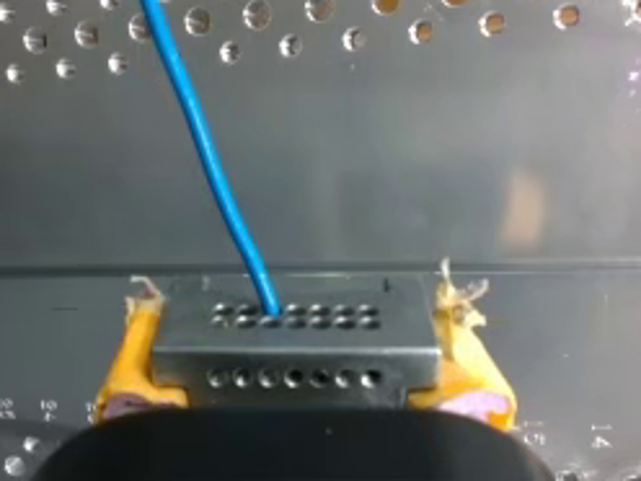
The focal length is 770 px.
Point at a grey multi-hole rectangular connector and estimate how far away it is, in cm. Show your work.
Pixel: (345, 352)
Edges: (153, 356), (434, 339)
Size in the image = √((434 - 153)² + (356 - 339)²) = 282 px
True size ≈ 4.1 cm
Distance = focal length · true size / size in the image = 770 · 4.1 / 282 = 11.2 cm
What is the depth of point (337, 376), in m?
0.113
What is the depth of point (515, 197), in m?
0.230
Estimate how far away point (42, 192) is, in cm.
27.8
